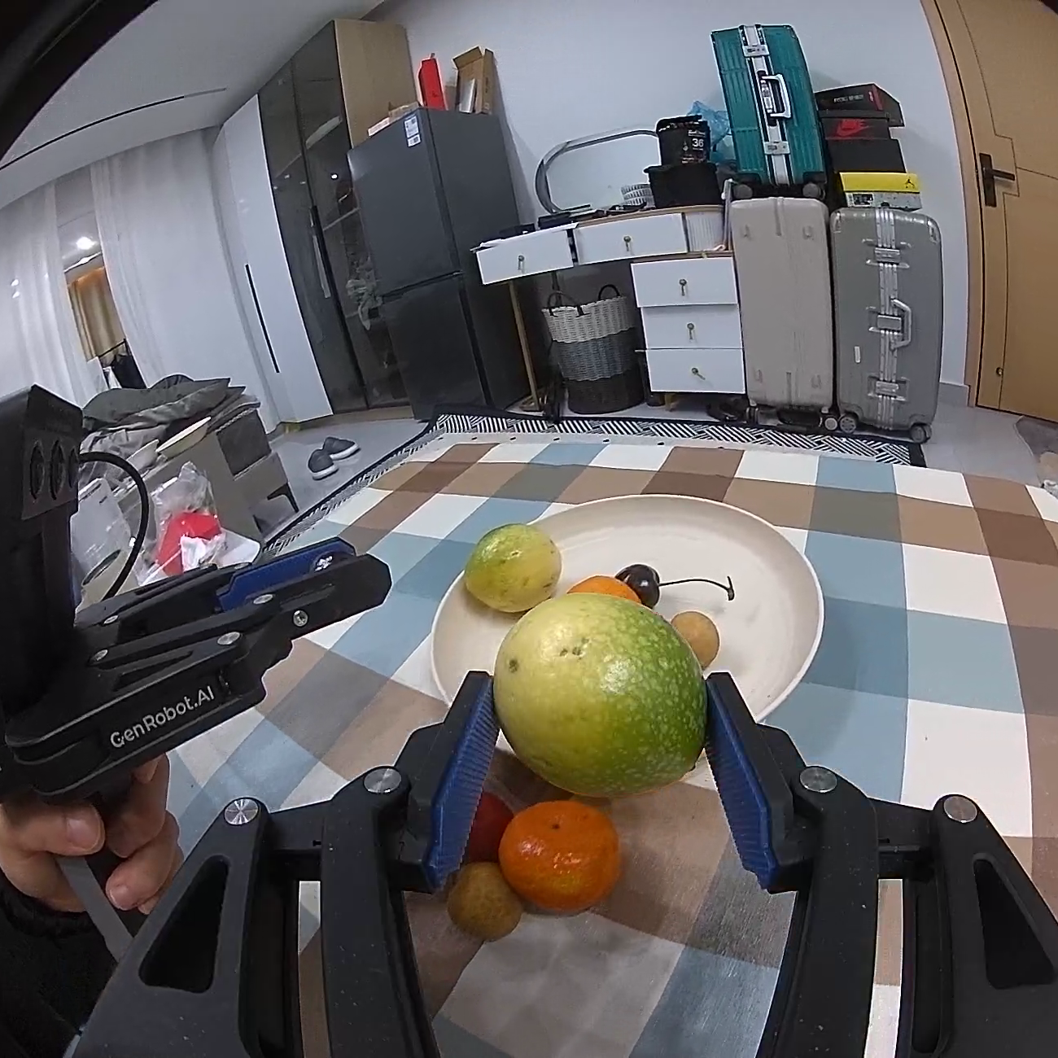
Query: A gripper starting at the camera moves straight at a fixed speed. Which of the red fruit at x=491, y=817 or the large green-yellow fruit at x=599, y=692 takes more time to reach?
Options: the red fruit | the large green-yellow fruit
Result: the red fruit
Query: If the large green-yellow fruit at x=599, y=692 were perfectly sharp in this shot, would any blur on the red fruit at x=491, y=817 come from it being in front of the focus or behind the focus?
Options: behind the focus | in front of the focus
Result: behind the focus
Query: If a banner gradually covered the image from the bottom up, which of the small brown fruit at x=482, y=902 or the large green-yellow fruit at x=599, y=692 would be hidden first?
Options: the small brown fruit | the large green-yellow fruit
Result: the small brown fruit
